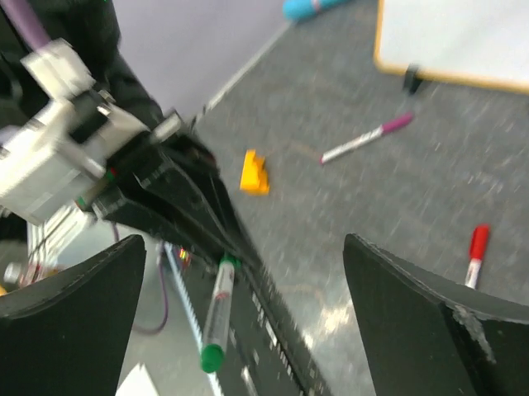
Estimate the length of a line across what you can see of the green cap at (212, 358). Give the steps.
Real size ≈ 1.2 cm
Opposite edges: (212, 344), (212, 372)
Size in the image = 372 - 344 = 28 px
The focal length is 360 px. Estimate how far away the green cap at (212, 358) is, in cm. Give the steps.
Distance from the camera = focal length · real size / size in the image = 360 · 1.2 / 28 = 15.4 cm
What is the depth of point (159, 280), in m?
0.674
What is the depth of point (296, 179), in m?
0.570
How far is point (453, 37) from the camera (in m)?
0.435
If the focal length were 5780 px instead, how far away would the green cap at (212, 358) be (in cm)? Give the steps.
Distance from the camera = focal length · real size / size in the image = 5780 · 1.2 / 28 = 247.7 cm
